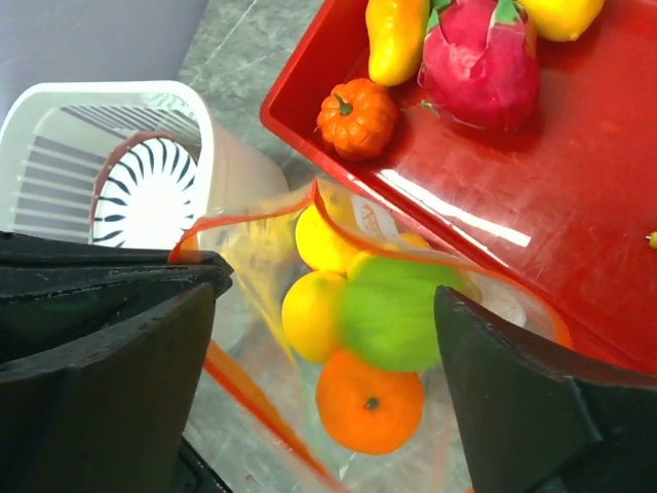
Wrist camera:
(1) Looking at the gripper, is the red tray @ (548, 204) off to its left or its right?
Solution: right
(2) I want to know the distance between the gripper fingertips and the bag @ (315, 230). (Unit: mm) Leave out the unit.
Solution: 178
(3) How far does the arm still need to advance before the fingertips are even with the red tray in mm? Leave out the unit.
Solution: 168
